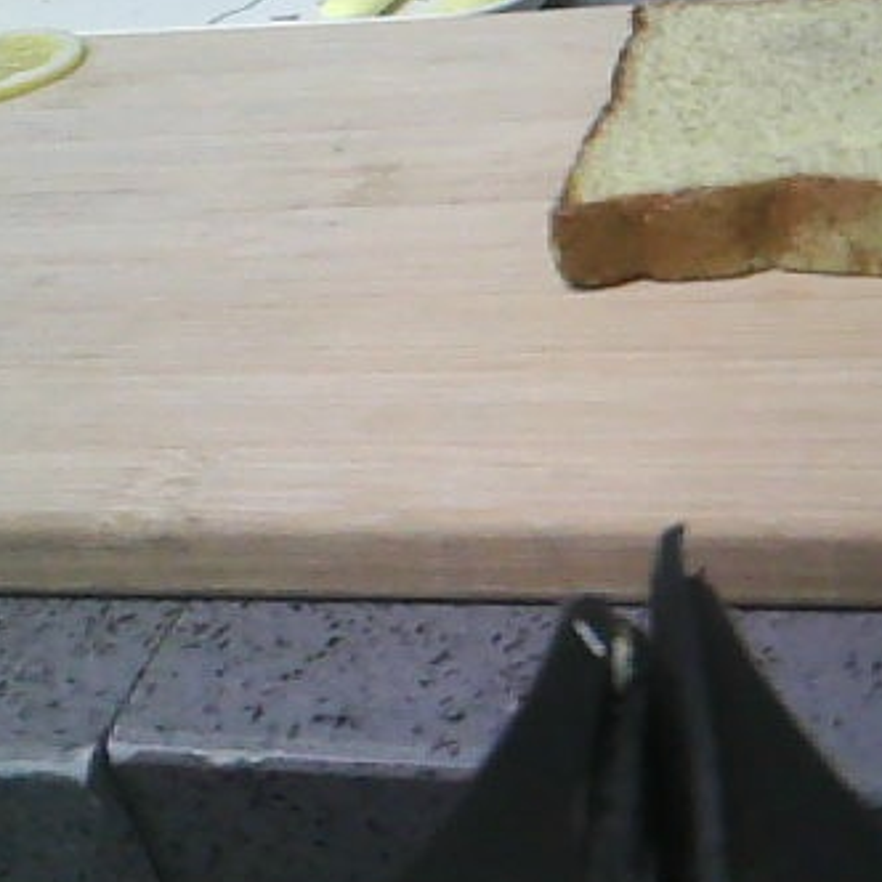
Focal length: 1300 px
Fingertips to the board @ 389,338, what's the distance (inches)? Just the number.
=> 5.6
